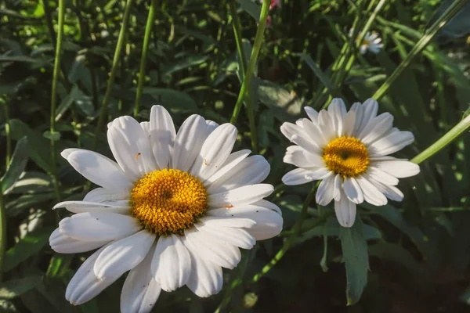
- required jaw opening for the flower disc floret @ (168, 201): 0.024 metres.
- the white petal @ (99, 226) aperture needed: 0.008 metres.
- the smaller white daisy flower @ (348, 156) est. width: 0.057 metres.
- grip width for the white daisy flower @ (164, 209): 0.069 metres.
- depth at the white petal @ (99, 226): 0.177 metres.
